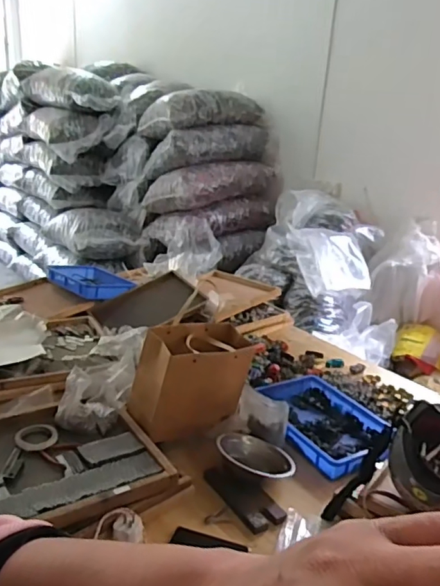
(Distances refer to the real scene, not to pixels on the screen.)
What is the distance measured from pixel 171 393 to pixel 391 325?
1.836 meters

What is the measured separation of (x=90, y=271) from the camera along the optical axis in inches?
90.31

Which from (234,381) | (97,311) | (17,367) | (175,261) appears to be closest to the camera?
(234,381)

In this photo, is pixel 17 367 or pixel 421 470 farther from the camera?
pixel 17 367

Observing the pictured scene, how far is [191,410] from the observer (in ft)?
4.041

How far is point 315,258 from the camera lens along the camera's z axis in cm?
282.3

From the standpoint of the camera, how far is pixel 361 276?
9.413 ft

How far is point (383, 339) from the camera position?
274.2 cm

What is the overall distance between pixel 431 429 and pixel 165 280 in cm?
127.8

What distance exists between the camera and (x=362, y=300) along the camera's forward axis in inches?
113.10

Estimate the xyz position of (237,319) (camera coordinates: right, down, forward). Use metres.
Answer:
(0.068, 0.102, 1.936)

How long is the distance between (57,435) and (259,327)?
3.125 ft

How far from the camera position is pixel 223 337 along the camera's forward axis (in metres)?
1.330

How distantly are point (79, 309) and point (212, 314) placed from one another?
530mm

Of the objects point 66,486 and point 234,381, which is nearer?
point 66,486

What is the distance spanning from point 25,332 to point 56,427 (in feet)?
1.694

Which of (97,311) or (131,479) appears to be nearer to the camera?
(131,479)

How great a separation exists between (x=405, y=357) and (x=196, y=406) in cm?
182.7

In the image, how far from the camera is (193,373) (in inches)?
46.34

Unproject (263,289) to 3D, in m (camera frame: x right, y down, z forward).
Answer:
(0.190, -0.014, 2.221)

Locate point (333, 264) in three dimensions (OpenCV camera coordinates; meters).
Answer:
(0.612, -0.153, 2.778)

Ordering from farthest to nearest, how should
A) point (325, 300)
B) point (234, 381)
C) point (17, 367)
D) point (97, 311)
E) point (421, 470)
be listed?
point (325, 300)
point (97, 311)
point (17, 367)
point (234, 381)
point (421, 470)

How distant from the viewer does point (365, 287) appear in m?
2.872
